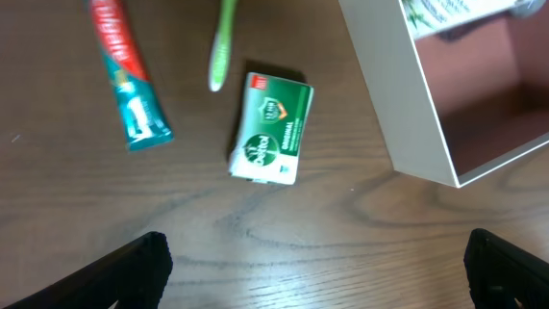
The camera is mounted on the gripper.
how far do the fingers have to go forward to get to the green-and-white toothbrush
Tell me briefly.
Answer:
215mm in the pointing direction.
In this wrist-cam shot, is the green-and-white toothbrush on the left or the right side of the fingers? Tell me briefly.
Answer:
Left, as far as I can tell.
